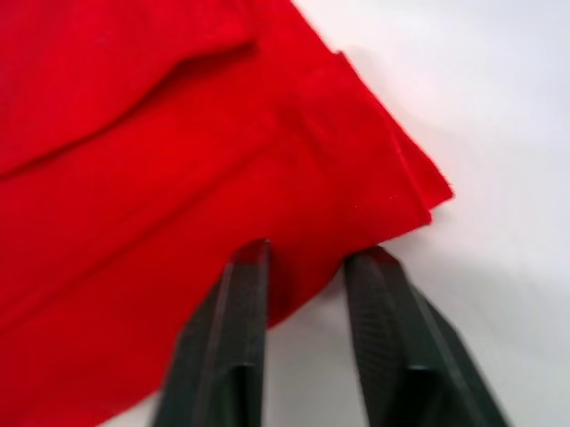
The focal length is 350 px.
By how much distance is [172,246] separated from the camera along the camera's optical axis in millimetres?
105

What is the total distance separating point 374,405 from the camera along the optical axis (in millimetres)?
69

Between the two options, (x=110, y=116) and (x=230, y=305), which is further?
(x=110, y=116)

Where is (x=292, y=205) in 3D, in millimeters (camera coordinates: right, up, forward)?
(2, 1, 95)

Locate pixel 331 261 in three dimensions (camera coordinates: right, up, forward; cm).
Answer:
(1.2, -1.3, 8.9)

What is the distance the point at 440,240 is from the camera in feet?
0.303

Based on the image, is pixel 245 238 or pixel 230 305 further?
pixel 245 238

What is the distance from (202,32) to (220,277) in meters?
0.075

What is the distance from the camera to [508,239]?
92 millimetres

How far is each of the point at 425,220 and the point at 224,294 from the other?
0.051 metres

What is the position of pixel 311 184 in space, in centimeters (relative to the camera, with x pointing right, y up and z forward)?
(0.7, 0.7, 9.4)

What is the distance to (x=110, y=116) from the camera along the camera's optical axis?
0.113 meters

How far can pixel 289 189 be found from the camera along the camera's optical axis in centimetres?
9.7

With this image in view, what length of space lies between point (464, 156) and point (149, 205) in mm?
92

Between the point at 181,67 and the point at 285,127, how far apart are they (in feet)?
0.129

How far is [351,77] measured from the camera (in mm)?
96

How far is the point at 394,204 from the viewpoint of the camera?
85mm

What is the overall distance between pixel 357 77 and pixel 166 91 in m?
0.060

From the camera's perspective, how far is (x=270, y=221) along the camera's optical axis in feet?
0.320

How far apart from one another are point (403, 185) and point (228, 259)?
2.05 inches

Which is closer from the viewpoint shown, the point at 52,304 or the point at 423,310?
the point at 423,310
